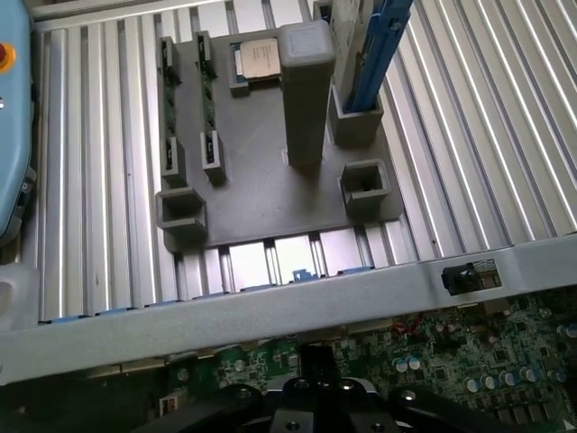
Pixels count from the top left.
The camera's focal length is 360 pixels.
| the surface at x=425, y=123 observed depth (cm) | 33.8 |
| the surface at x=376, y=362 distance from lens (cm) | 25.6 |
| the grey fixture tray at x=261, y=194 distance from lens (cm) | 31.5 |
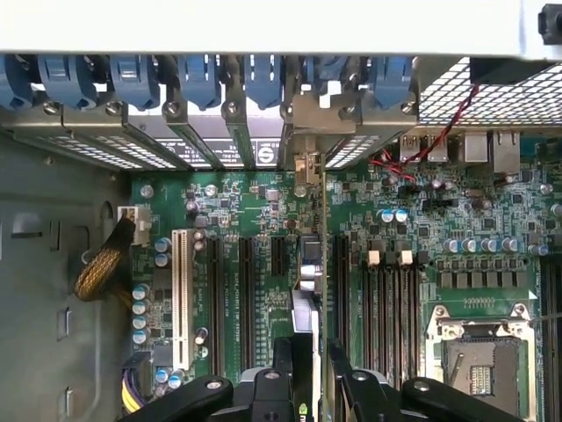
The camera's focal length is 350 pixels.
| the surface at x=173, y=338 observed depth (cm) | 21.4 |
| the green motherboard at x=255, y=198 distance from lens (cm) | 22.9 |
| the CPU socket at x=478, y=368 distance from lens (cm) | 23.0 |
